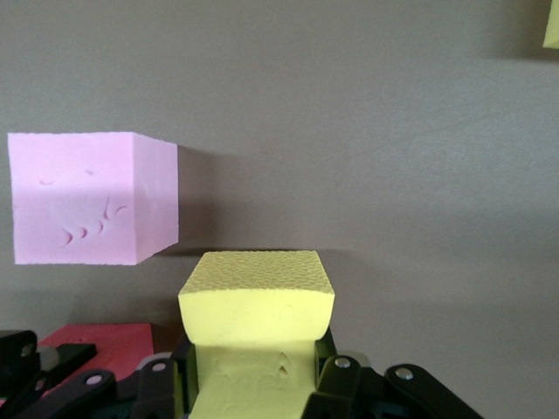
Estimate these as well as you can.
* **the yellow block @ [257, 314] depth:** 13 cm.
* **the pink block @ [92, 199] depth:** 16 cm.
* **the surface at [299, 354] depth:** 13 cm.
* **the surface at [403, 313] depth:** 21 cm.
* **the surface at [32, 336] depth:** 16 cm.
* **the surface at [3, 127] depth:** 22 cm.
